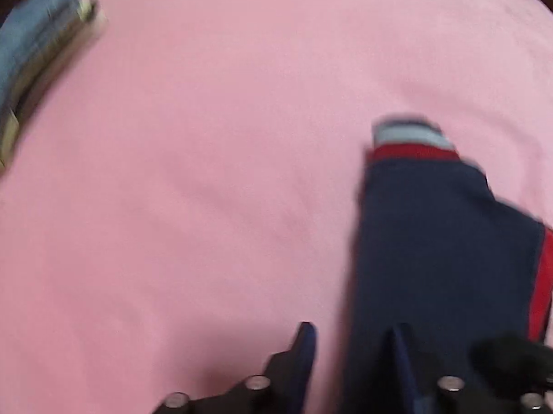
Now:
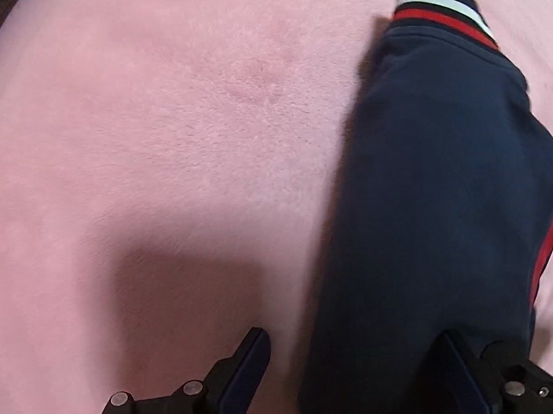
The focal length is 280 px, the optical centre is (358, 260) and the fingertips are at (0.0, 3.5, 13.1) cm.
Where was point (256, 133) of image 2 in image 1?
[294, 264]
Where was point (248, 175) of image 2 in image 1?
[294, 294]
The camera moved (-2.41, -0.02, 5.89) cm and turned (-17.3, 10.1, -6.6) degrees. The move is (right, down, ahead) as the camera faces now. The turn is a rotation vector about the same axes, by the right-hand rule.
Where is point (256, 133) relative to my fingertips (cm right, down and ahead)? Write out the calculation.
Same point in image 1: (294, 264)
Lens distortion: too large to triangulate
Estimated depth ≈ 12.1 cm
Right of the camera ≈ -5.0 cm
Down from the camera ≈ -6.3 cm
From the fingertips = (right, down, depth) − fingertips = (-5.0, -6.3, 12.1) − (0.0, 3.5, 13.1) = (-5.0, -9.8, -1.0) cm
Between the fingers? no
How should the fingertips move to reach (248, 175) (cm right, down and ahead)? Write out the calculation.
Same point in image 1: (294, 294)
Lens distortion: too large to triangulate
Estimated depth ≈ 12.2 cm
Right of the camera ≈ -5.2 cm
Down from the camera ≈ -4.0 cm
From the fingertips = (right, down, depth) − fingertips = (-5.2, -4.0, 12.2) − (0.0, 3.5, 13.1) = (-5.2, -7.5, -0.9) cm
Between the fingers? no
